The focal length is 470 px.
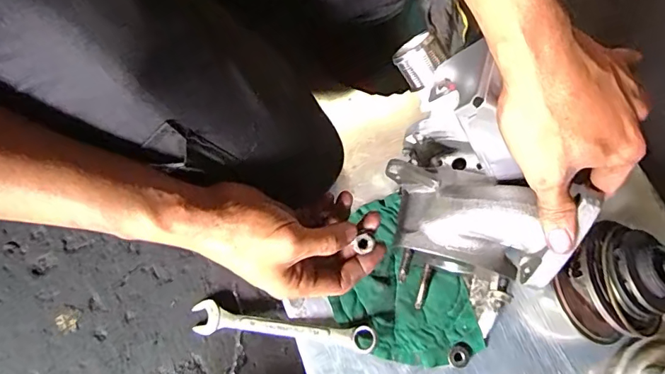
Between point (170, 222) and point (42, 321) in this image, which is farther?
point (42, 321)

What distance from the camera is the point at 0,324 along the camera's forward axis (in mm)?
504

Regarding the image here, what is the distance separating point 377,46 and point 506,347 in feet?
1.183

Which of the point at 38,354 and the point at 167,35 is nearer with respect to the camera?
the point at 167,35

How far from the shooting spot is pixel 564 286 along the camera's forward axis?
42.9 centimetres

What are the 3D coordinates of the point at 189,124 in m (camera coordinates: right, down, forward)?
(-0.105, -0.046, 0.342)

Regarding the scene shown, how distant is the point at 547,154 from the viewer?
0.926 feet

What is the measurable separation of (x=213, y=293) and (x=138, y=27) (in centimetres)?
29.5

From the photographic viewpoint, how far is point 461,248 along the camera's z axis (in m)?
0.383

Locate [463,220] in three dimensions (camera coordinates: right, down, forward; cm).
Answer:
(10.4, 2.7, 37.2)

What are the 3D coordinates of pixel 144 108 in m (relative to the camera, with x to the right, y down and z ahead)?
(-0.128, -0.054, 0.318)

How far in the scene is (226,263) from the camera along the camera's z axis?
348 mm

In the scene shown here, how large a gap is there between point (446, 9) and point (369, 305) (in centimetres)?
34.5

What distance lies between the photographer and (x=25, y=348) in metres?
0.496

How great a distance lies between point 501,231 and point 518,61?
0.146 meters

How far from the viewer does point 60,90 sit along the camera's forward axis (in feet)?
1.031

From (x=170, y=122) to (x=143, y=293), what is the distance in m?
0.259

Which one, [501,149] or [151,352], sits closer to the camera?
[501,149]

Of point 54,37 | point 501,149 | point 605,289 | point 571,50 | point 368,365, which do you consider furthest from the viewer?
point 368,365

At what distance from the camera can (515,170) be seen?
35.8 centimetres

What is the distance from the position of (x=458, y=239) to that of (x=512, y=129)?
121mm

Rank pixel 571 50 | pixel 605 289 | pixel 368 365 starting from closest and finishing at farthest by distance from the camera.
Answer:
pixel 571 50, pixel 605 289, pixel 368 365

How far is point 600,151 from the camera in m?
0.279
